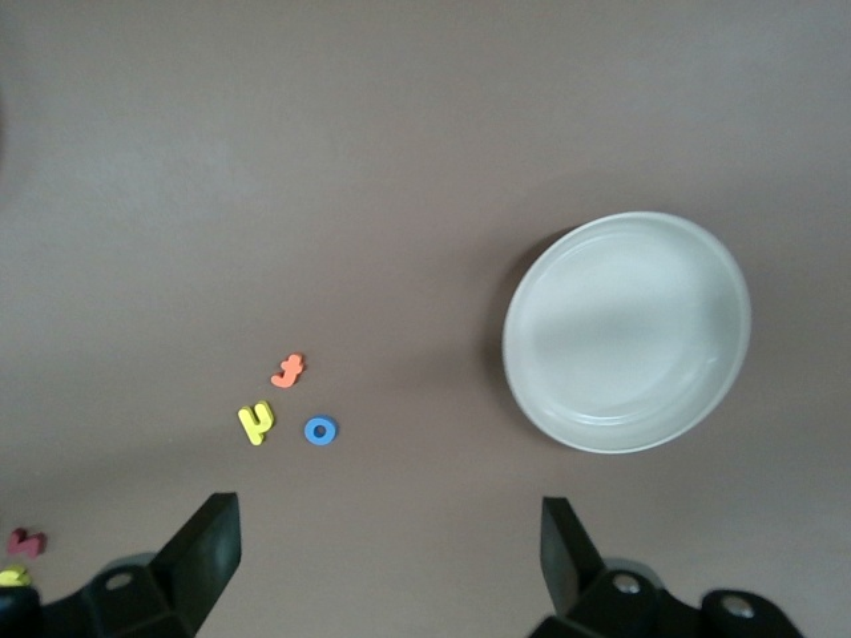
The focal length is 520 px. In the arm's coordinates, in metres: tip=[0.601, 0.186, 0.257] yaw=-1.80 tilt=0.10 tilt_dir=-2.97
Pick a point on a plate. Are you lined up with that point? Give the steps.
Plate: pixel (628, 331)
Where the gripper would land: (399, 329)
Gap right in the image ~ 0.188 m
Gap up in the image ~ -0.004 m
Image right, in the arm's axes = (cos(yaw), sin(yaw)) = (cos(-1.80), sin(-1.80)) = (-0.227, -0.974)
Image up, in the arm's axes = (-sin(yaw), cos(yaw)) = (0.974, -0.227)
Move = gap right * image right + gap up * image up = 0.188 * (-0.227, -0.974) + (-0.004) * (0.974, -0.227) = (-0.047, -0.182) m
New position = tip + move = (0.601, 0.186) + (-0.047, -0.182) = (0.554, 0.004) m
Distance to move = sqrt((-0.047)**2 + (-0.182)**2) = 0.188 m
Lined up (within 0.02 m)? 0.188 >= 0.02, so no
